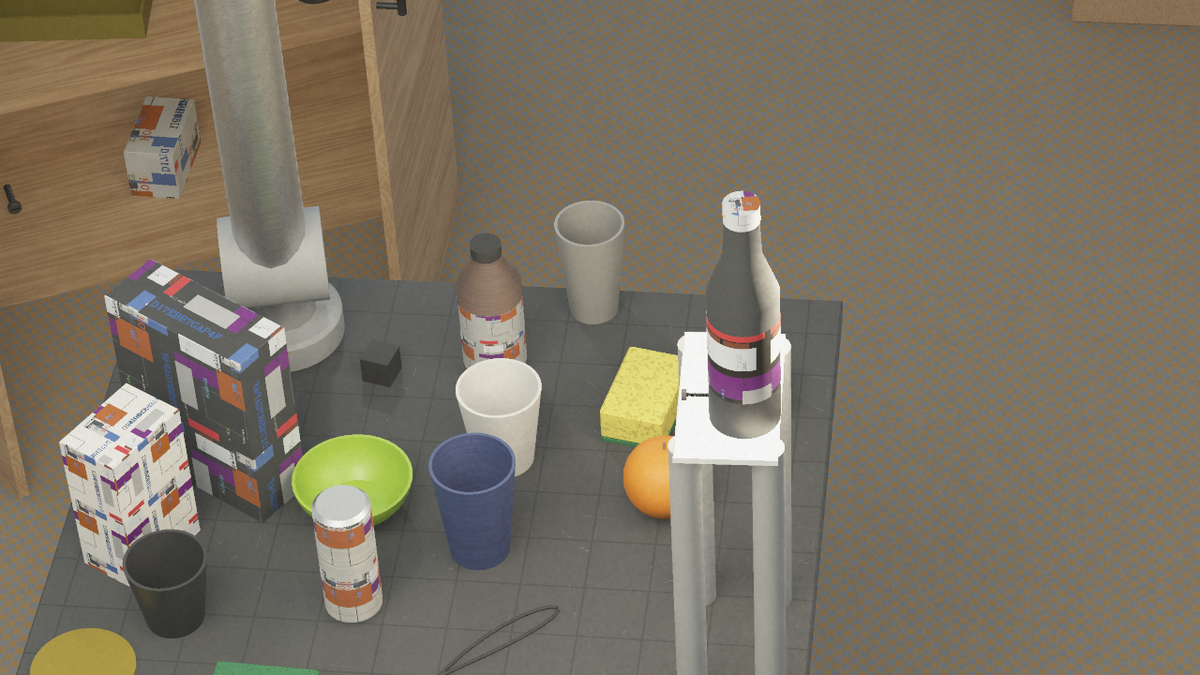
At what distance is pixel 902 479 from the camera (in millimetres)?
4193

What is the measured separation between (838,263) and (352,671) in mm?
1608

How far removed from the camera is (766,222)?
4560 millimetres

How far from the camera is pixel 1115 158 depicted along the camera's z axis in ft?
15.183

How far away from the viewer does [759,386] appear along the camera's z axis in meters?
2.744

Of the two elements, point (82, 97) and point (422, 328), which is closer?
point (422, 328)

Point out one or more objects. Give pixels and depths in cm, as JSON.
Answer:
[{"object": "sponge", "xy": [641, 398], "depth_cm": 321.9}, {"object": "cube", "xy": [381, 363], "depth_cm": 328.6}]

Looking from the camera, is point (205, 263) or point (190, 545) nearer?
point (190, 545)

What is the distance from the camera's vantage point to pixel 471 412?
3141 mm

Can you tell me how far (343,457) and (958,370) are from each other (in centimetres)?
133.1

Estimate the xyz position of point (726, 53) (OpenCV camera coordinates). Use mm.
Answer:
(181, -407, 4834)

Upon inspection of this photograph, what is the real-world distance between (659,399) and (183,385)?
45.4cm

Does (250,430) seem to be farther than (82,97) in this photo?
No

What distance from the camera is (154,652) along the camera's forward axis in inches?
120.49

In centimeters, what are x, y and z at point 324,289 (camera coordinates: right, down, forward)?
(-26.8, -4.7, 327.4)

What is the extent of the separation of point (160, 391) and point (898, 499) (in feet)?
4.241

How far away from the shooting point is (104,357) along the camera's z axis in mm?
4418

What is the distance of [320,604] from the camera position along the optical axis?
3.095 metres
